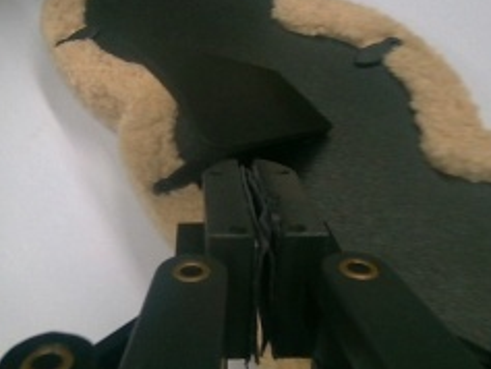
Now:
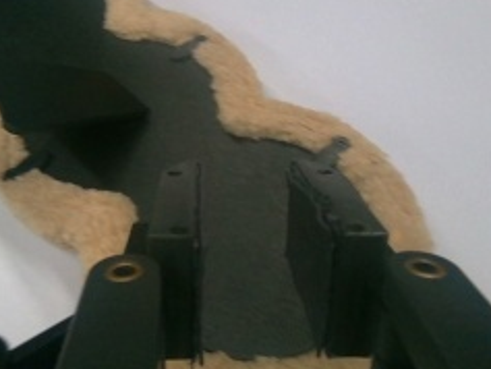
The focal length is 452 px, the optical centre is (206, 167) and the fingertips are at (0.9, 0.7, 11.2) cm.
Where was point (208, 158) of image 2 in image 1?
[411, 198]
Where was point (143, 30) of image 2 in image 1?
[322, 23]
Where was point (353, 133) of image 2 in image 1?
out of view
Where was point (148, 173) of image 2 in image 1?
[332, 205]
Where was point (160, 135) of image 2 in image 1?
[347, 161]
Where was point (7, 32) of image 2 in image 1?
[156, 10]
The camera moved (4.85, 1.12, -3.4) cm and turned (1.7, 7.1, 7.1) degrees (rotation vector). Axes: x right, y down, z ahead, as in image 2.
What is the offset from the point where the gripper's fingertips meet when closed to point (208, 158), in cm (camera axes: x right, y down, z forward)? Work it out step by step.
In image 1: (411, 198)
Lens distortion: small
With the camera's turn undone = (411, 198) rotated by (-1.7, -7.1, -7.1) degrees = (350, 189)
Parallax in x = 350 - 208 = 142 px
Pixels from centre = 350 - 206 = 144 px
Depth = (focal length * move right - pixels from centre * move ahead) / parallax = (452 * 4.85 - 144 * (-3.4)) / 142 = (2192.2 - (-489.6)) / 142 = 2681.8 / 142 = 18.9 cm
Right of the camera = (x - centre x) * depth / focal length = (208 - 206) * 18.9 / 452 = 0.1 cm
Down from the camera = (y - centre y) * depth / focal length = (158 - 167) * 18.9 / 452 = -0.4 cm
Offset = (right, down, depth) - fingertips = (0.1, -0.4, 18.9) - (0.9, 0.7, 11.2) = (-0.8, -1.1, 7.7) cm
Between the fingers? no
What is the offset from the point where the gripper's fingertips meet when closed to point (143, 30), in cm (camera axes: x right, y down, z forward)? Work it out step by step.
In image 1: (322, 23)
Lens distortion: small
With the camera's turn undone = (322, 23) rotated by (-1.7, -7.1, -7.1) degrees = (246, 31)
Parallax in x = 246 - 143 = 103 px
Pixels from centre = 246 - 206 = 40 px
Depth = (focal length * move right - pixels from centre * move ahead) / parallax = (452 * 4.85 - 40 * (-3.4)) / 103 = (2192.2 - (-136)) / 103 = 2328.2 / 103 = 22.6 cm
Right of the camera = (x - centre x) * depth / focal length = (143 - 206) * 22.6 / 452 = -3.2 cm
Down from the camera = (y - centre y) * depth / focal length = (30 - 167) * 22.6 / 452 = -6.9 cm
Offset = (right, down, depth) - fingertips = (-3.2, -6.9, 22.6) - (0.9, 0.7, 11.2) = (-4.1, -7.6, 11.4) cm
Between the fingers? no
